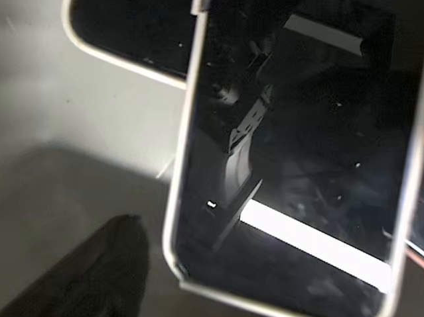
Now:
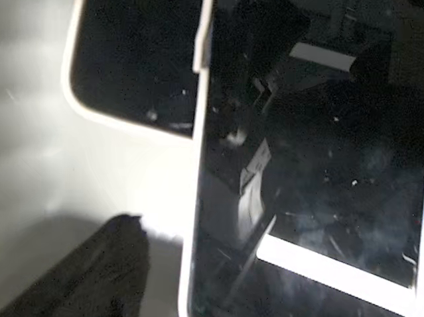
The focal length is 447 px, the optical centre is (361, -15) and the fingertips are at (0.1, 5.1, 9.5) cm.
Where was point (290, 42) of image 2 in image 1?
[287, 9]
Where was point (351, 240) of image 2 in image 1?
[334, 190]
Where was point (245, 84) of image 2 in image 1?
[242, 42]
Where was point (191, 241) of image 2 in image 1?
[178, 180]
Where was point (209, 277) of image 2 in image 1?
[193, 215]
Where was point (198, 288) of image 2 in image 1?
[183, 223]
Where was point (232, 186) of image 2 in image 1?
[221, 144]
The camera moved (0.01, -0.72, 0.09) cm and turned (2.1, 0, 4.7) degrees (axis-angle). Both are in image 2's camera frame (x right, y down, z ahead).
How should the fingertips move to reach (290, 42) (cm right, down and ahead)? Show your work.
Match in image 1: (287, 9)
Lens distortion: small, but non-square pixels can throw off triangulation
Estimated depth ≈ 13.8 cm
Right of the camera ≈ -2.2 cm
Down from the camera ≈ 1.6 cm
From the fingertips = (right, down, depth) − fingertips = (-2.2, 1.6, 13.8) − (0.1, 5.1, 9.5) = (-2.3, -3.5, 4.3) cm
Would closing now pinch that exact spot? no
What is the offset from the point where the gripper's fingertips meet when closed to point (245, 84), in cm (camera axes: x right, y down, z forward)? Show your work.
Match in image 1: (242, 42)
Lens distortion: small, but non-square pixels can throw off triangulation
Estimated depth ≈ 13.9 cm
Right of the camera ≈ -3.6 cm
Down from the camera ≈ 2.9 cm
From the fingertips = (right, down, depth) − fingertips = (-3.6, 2.9, 13.9) − (0.1, 5.1, 9.5) = (-3.7, -2.2, 4.4) cm
Would closing now pinch that exact spot? no
